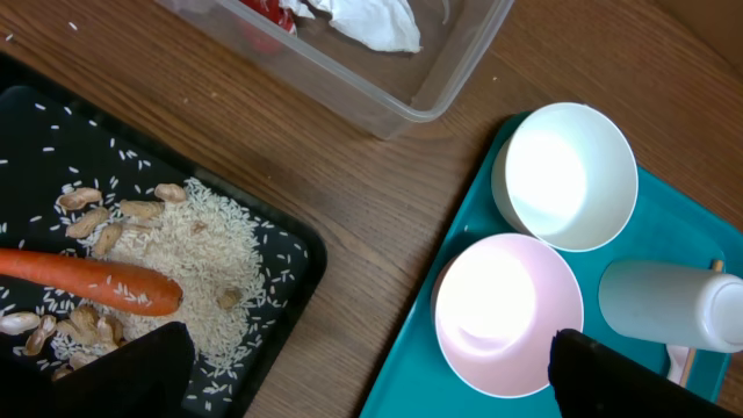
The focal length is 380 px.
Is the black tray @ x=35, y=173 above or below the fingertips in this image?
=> above
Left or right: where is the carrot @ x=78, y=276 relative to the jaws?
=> left
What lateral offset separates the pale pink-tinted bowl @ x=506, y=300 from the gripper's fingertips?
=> 11.5 centimetres to the right
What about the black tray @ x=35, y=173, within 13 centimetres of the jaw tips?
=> no
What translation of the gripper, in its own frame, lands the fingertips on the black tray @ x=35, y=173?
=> 24.1 centimetres to the left, 2.1 centimetres down and 17.9 centimetres forward
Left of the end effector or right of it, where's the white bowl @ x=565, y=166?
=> right
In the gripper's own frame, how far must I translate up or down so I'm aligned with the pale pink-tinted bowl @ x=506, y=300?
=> 14.0 centimetres down
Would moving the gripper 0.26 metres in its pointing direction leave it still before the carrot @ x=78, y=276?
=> no
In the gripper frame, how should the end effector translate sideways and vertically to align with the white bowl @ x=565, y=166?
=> 17.8 centimetres to the right and 4.4 centimetres down
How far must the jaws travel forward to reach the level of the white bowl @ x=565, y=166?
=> about 25.9 centimetres
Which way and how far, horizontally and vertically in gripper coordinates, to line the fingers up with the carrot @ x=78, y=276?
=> 19.8 centimetres to the left and 7.8 centimetres down
